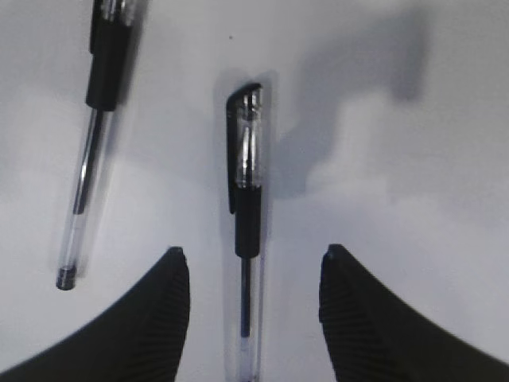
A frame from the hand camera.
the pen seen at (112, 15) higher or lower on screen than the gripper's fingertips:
higher
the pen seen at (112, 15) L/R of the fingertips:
left
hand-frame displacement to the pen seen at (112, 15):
4.4 cm left; 6.8 cm up; 3.7 cm forward
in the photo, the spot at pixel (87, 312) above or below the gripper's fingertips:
below
